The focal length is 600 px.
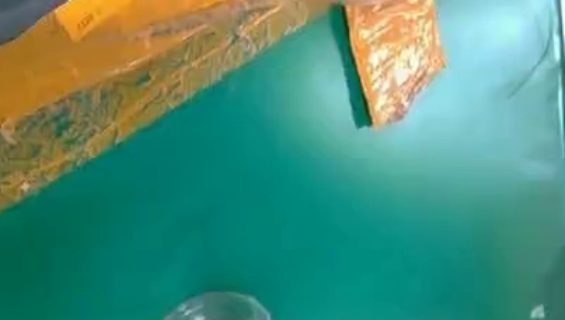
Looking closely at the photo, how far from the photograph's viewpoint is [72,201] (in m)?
0.27

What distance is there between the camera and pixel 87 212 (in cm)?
27.6

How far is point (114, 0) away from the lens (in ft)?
0.88

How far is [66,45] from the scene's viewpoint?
252mm

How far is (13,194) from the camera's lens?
0.798 ft

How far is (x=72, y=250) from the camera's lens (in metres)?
0.27

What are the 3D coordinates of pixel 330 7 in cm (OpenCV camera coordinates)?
(3.1, -10.3, 41.1)

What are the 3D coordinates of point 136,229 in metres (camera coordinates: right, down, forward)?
(-0.074, 0.035, 0.301)

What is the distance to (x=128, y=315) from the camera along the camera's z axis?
0.30 m

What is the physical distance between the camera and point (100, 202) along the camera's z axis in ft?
0.92

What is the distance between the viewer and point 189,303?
33.3cm
